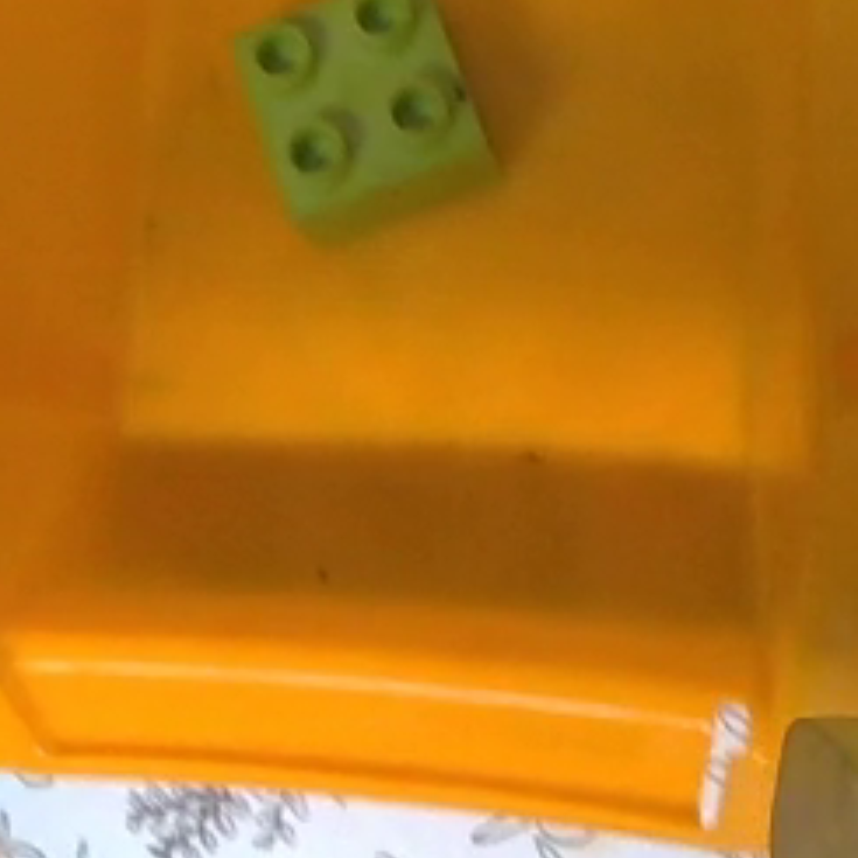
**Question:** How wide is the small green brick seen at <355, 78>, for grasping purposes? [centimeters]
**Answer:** Roughly 3.1 centimeters.

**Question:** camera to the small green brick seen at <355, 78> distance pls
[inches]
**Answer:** 8.0 inches or so.

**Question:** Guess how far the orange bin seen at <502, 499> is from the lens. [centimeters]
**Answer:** I'd estimate 20.8 centimeters.

